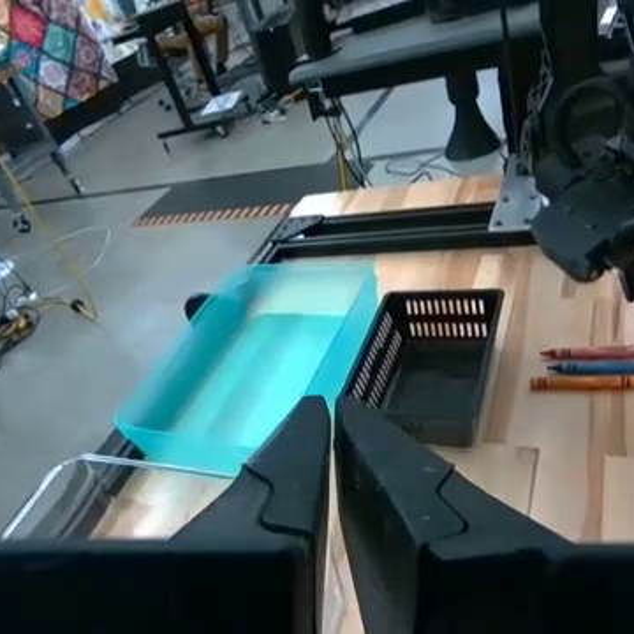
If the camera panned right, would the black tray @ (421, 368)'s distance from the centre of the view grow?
no
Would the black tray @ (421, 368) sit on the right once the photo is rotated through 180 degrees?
no
